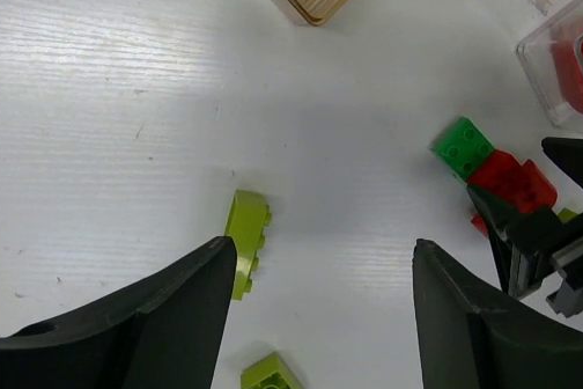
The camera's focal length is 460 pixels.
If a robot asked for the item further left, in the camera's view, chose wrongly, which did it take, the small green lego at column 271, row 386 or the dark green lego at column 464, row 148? The dark green lego
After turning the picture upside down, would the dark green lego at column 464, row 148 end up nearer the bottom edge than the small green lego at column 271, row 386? Yes
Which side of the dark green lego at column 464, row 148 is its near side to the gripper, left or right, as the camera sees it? Left
